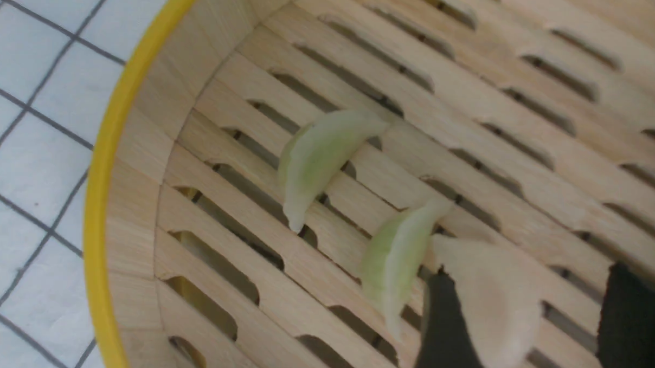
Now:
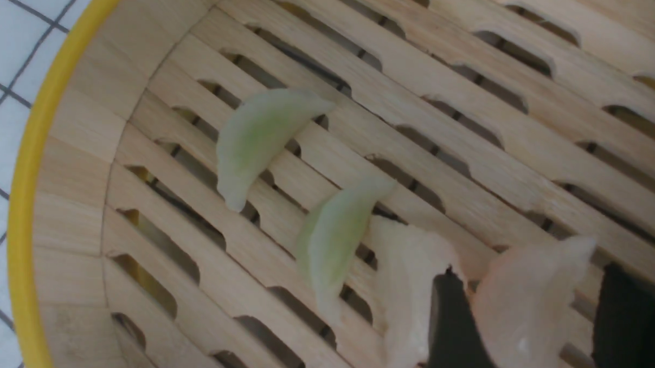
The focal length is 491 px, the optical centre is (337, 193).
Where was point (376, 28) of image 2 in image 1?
[426, 51]
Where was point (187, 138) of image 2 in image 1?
[239, 159]
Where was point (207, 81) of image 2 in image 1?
[257, 101]
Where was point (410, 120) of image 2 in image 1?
[463, 142]
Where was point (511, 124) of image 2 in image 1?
[559, 146]
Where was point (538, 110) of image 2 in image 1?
[585, 134]
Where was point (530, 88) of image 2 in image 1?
[575, 112]
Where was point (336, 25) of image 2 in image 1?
[383, 46]
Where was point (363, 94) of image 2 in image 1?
[416, 115]
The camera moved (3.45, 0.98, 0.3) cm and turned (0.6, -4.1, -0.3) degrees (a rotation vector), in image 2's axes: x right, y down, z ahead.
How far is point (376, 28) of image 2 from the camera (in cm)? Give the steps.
Same point in image 1: (426, 51)
Lens distortion: small
Without the rotation = (426, 51) rotated by (-0.6, 4.1, 0.3) degrees = (463, 55)
Shift in x = 463 - 376 = 87 px
Pixels from centre = 463 - 337 = 126 px
Depth = (focal length · move right - pixels from centre · move ahead) / shift = (491 · 3.45 - 126 · 0.3) / 87 = (1693.95 - 37.8) / 87 = 1656.15 / 87 = 19.0 cm
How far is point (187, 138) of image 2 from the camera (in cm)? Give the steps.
Same point in image 1: (239, 159)
Lens distortion: small
Without the rotation = (239, 159) rotated by (-0.6, 4.1, 0.3) degrees = (275, 164)
Shift in x = 275 - 187 = 88 px
Pixels from centre = 275 - 337 = -62 px
Depth = (focal length · move right - pixels from centre · move ahead) / shift = (491 · 3.45 - (-62) · 0.3) / 88 = (1693.95 - (-18.6)) / 88 = 1712.55 / 88 = 19.5 cm
